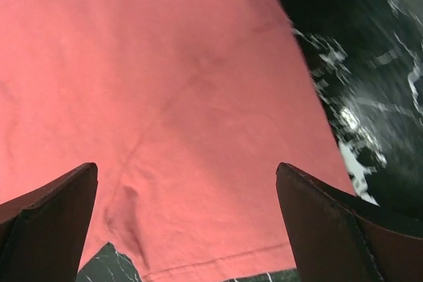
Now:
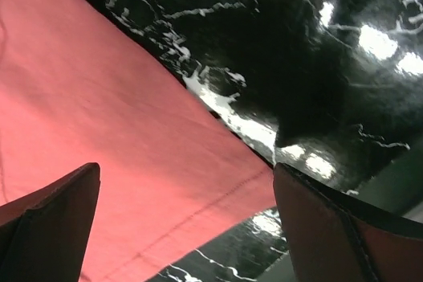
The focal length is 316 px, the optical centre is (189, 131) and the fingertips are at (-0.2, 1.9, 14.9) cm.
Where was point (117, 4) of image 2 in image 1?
[321, 76]
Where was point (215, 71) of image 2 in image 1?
[366, 148]
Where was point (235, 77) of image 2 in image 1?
[380, 158]
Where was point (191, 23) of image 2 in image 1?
[368, 111]
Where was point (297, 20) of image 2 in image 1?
out of view
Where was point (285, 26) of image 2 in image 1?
out of view
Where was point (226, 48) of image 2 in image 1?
[384, 136]
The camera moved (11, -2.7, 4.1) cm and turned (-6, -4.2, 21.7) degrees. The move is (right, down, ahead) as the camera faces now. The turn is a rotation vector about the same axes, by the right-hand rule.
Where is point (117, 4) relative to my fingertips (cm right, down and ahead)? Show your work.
Same point in image 1: (321, 76)
Lens distortion: small
Corrected for the turn = (321, 76) rotated by (6, 4.2, -21.7) degrees = (315, -13)
Parallax in x = 315 - 117 = 198 px
Pixels from centre = 315 - 189 = 126 px
Depth = (focal length * move right - pixels from centre * move ahead) / parallax = (316 * 11 - 126 * 4.1) / 198 = (3476 - 516.6) / 198 = 2959.4 / 198 = 14.9 cm
Right of the camera = (x - centre x) * depth / focal length = (117 - 189) * 14.9 / 316 = -3.4 cm
Down from the camera = (y - centre y) * depth / focal length = (4 - 131) * 14.9 / 316 = -6.0 cm
Offset = (right, down, depth) - fingertips = (-3.4, -6.0, 14.9) - (-0.2, 1.9, 14.9) = (-3.2, -7.9, 0.0) cm
Between the fingers? no
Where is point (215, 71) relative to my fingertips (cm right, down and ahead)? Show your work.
Same point in image 1: (366, 148)
Lens distortion: small
Corrected for the turn = (366, 148) rotated by (6, 4.2, -21.7) degrees = (386, 41)
Parallax in x = 386 - 215 = 171 px
Pixels from centre = 386 - 189 = 197 px
Depth = (focal length * move right - pixels from centre * move ahead) / parallax = (316 * 11 - 197 * 4.1) / 171 = (3476 - 807.7) / 171 = 2668.3 / 171 = 15.6 cm
Right of the camera = (x - centre x) * depth / focal length = (215 - 189) * 15.6 / 316 = 1.3 cm
Down from the camera = (y - centre y) * depth / focal length = (71 - 131) * 15.6 / 316 = -3.0 cm
Offset = (right, down, depth) - fingertips = (1.3, -3.0, 15.6) - (-0.2, 1.9, 14.9) = (1.5, -4.9, 0.7) cm
Between the fingers? no
